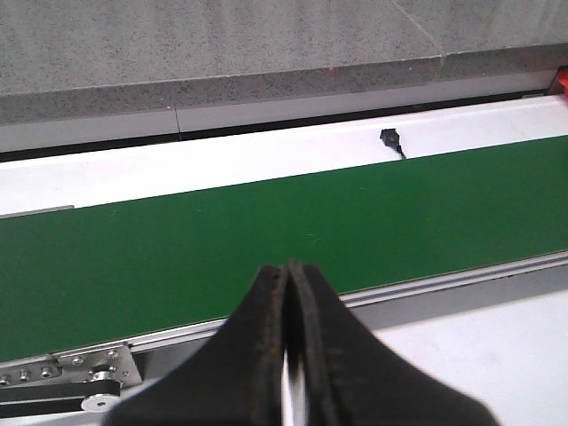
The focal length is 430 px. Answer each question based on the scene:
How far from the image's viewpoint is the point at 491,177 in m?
0.457

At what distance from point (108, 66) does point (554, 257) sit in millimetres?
546

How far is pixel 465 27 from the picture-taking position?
0.667m

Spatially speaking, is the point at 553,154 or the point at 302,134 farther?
the point at 302,134

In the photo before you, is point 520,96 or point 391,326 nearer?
point 391,326

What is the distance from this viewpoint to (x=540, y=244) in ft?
1.289

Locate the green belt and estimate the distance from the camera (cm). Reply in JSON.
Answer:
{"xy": [266, 239], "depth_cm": 39.9}

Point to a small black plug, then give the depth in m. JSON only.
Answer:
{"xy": [389, 138], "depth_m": 0.613}

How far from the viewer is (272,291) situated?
0.101 meters

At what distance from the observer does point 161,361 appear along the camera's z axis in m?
0.387

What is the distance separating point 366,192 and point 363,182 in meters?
0.014

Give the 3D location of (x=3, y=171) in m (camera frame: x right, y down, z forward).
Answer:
(-0.361, -0.028, 0.564)

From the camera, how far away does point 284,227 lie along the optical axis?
1.340 feet

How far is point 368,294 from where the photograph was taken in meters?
0.362

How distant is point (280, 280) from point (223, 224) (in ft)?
1.016

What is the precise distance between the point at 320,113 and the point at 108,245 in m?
0.370

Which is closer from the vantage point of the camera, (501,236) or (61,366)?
(61,366)

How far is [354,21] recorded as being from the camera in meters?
0.681

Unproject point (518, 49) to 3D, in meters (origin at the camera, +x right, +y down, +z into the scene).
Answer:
(0.330, -0.204, 0.620)
